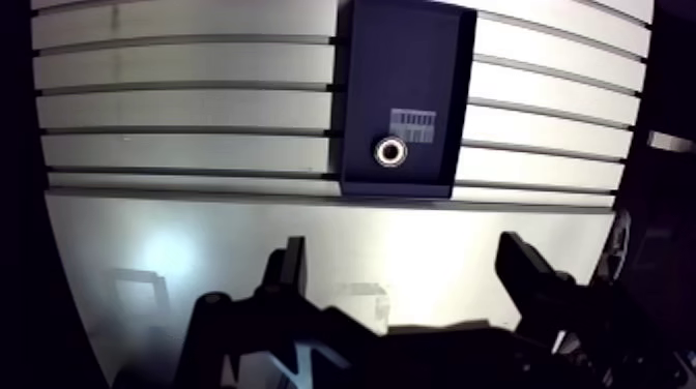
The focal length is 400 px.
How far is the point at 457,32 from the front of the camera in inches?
14.92

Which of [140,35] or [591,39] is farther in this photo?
[591,39]

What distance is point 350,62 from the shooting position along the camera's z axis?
1.217 ft

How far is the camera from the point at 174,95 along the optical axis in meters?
0.396

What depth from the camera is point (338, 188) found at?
0.454m

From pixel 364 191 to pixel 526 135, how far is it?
0.213 m

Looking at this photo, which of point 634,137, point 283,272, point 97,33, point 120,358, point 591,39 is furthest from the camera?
point 120,358

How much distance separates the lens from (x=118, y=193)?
431mm

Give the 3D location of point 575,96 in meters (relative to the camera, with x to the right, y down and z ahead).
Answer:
(0.303, -0.128, 0.419)

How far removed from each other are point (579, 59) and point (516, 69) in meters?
0.097

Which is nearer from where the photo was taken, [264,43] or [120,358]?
[264,43]

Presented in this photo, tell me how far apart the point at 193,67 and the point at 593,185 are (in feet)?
1.756

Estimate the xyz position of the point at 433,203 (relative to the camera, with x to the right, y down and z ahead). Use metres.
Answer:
(0.120, 0.006, 0.467)

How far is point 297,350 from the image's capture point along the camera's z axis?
10.9 cm

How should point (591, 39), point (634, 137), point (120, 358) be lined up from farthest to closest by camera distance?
point (120, 358) > point (634, 137) > point (591, 39)

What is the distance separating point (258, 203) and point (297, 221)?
0.050 metres

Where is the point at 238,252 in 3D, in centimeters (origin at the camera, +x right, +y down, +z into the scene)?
(-11.3, 6.5, 46.7)

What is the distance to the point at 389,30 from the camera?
377 mm

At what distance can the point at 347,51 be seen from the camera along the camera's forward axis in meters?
0.377

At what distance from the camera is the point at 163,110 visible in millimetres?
401

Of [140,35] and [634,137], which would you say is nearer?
[140,35]

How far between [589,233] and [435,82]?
0.329 metres

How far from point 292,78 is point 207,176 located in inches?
5.80
